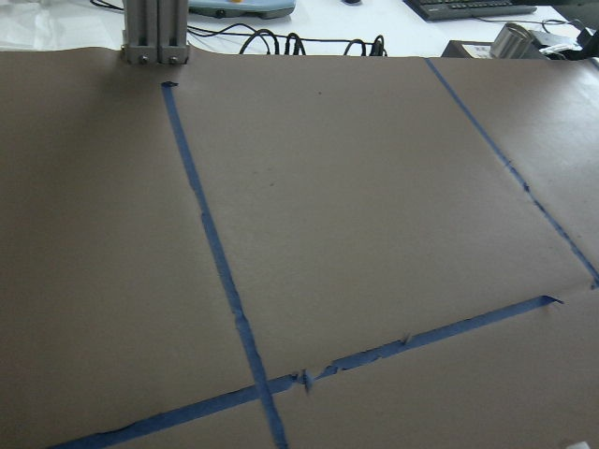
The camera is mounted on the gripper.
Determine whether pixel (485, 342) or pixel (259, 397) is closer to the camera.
pixel (259, 397)
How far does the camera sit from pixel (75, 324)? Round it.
31 cm
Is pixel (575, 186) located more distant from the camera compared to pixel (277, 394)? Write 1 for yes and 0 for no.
1
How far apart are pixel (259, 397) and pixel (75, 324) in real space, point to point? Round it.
14 cm
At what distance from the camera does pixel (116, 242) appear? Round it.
36 cm
